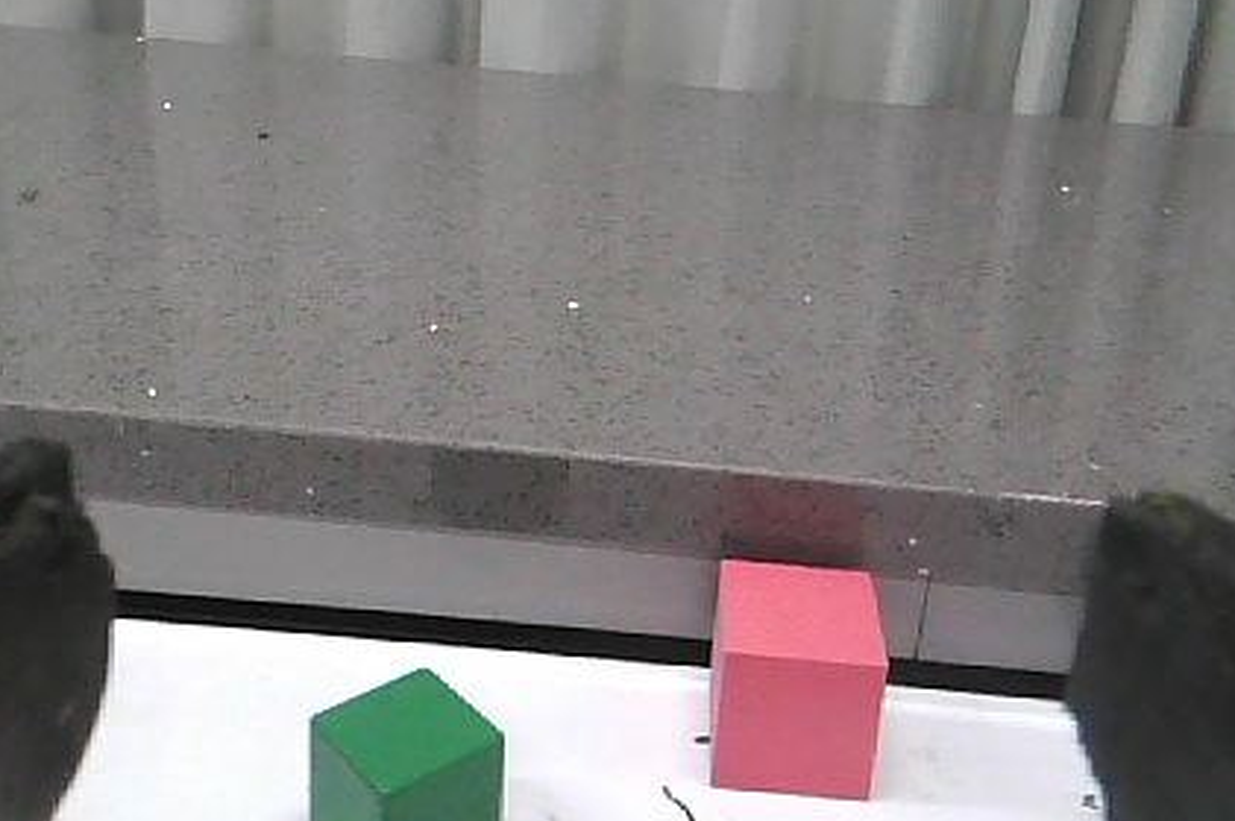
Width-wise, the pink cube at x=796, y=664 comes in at 0.061 meters.
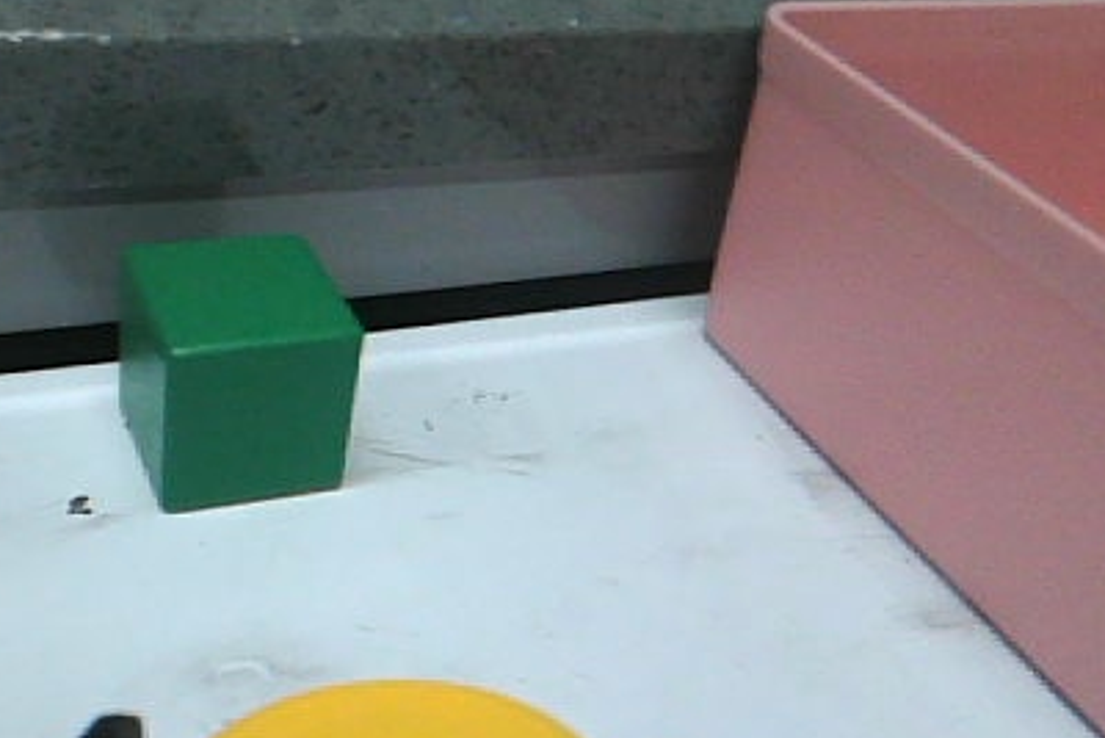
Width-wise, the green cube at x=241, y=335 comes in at 0.061 meters.
